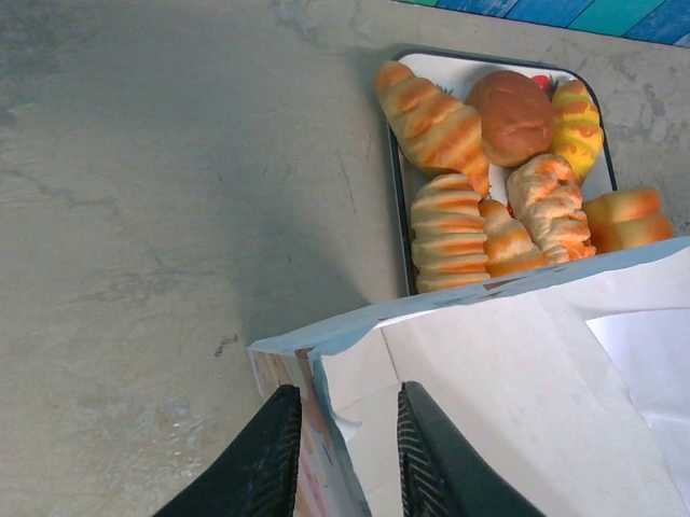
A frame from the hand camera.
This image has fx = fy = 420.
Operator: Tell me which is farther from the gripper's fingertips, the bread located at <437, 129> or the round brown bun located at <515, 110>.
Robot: round brown bun
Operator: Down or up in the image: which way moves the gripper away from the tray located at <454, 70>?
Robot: down
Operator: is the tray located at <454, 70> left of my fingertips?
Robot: No
